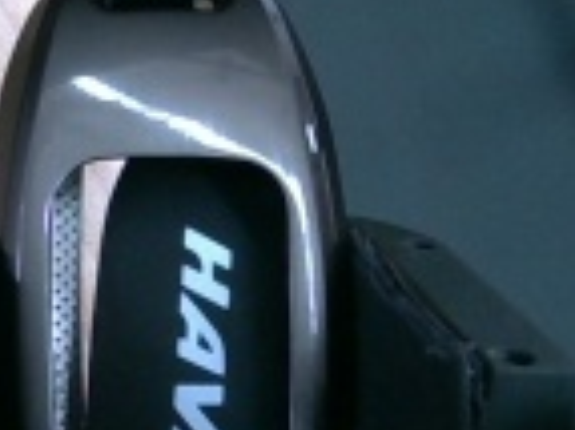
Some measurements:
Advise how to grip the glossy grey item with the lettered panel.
Gently, to avoid scratching it.
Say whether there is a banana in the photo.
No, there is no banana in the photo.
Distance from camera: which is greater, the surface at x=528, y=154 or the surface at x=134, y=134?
The surface at x=528, y=154.
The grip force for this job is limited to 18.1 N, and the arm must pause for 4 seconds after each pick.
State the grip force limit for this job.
The grip force limit is 18.1 N.
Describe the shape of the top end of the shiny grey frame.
It is a smooth arch with rounded shoulders.
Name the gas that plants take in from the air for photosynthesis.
Plants take in carbon dioxide for photosynthesis.
